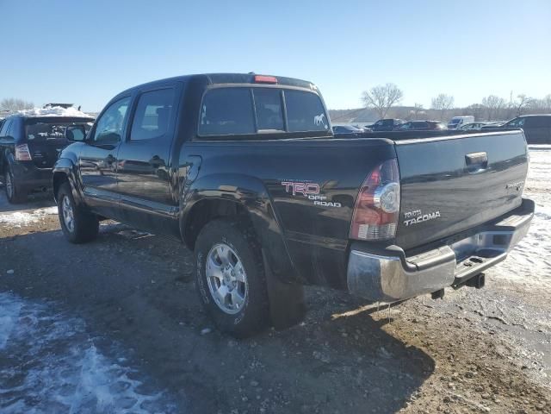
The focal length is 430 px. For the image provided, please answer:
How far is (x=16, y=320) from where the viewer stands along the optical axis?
12.1 ft

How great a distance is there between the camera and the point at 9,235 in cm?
662

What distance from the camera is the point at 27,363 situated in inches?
120

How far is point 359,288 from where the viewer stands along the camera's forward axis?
2.45 m

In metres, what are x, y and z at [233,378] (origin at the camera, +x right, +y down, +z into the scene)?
(-0.28, 1.15, 2.87)

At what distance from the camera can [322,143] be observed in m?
2.57

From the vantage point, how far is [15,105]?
79438mm

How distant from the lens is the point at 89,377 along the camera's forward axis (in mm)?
2871

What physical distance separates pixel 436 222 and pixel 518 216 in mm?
1195

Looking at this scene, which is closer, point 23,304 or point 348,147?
point 348,147

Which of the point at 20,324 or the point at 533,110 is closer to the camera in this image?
the point at 20,324

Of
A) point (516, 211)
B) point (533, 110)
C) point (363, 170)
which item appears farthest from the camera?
point (533, 110)

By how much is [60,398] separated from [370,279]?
205 cm

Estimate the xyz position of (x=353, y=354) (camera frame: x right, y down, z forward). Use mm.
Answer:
(568, 1076, 3115)

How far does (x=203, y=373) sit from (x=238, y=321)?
0.47m

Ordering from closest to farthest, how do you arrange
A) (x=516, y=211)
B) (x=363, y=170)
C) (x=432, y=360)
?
(x=363, y=170)
(x=432, y=360)
(x=516, y=211)

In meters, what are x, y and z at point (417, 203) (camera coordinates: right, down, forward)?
(0.84, -0.02, 2.52)

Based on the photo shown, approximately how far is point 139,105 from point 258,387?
9.98ft

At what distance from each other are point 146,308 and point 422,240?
2.57 metres

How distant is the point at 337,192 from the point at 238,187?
2.81ft

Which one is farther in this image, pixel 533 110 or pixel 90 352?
pixel 533 110

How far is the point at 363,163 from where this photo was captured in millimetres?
2371

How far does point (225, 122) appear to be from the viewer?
390 centimetres
